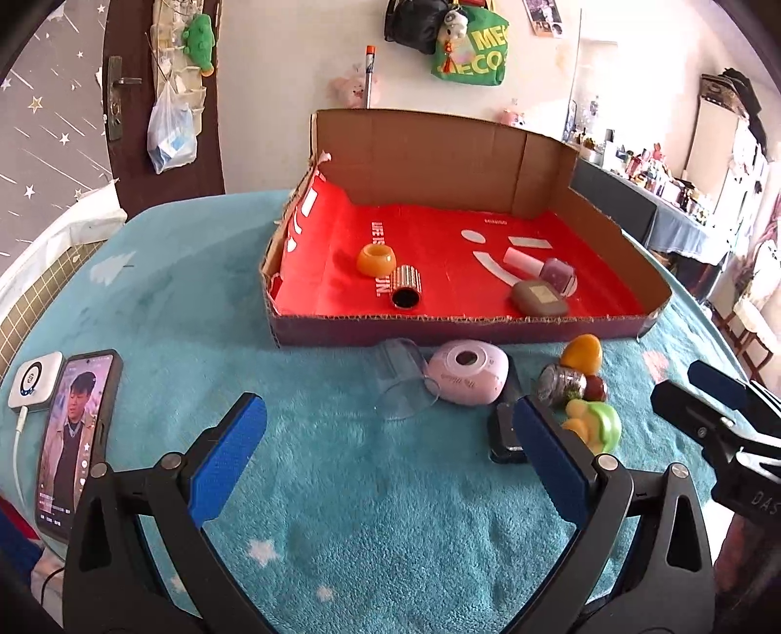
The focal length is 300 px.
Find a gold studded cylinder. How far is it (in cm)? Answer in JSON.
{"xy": [405, 280], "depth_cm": 23.6}
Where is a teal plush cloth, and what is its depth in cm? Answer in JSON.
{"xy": [354, 523], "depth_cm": 12.6}
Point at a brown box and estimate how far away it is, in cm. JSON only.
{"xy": [386, 155], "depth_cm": 35.5}
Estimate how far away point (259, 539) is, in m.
0.11
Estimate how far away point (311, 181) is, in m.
0.30
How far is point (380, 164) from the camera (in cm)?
36.4
